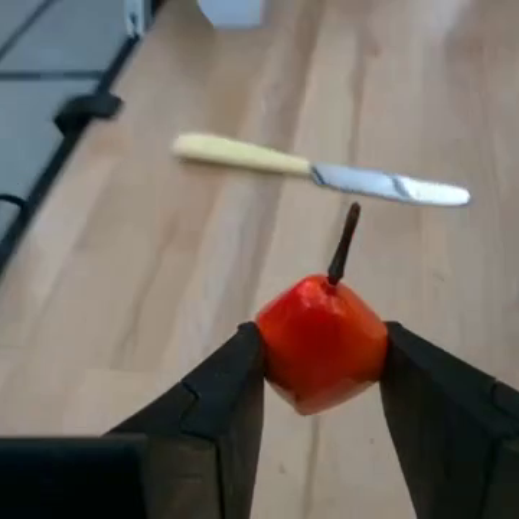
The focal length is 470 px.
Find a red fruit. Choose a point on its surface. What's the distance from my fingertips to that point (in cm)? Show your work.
Where the fingertips would meet: at (318, 341), depth ≈ 10.9 cm
Red fruit: at (322, 343), depth ≈ 9.2 cm
Forward = object depth - fingertip depth = 9.2 - 10.9 = -1.7 cm
Right of the fingertips ≈ -0.1 cm
Down from the fingertips ≈ -0.2 cm
Total distance = √(forward² + right² + down²) = √((-1.7)² + (-0.1)² + (-0.2)²) = 1.7 cm
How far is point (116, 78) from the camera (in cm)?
44.1
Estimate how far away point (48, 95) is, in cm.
194.8
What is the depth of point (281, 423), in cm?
23.5
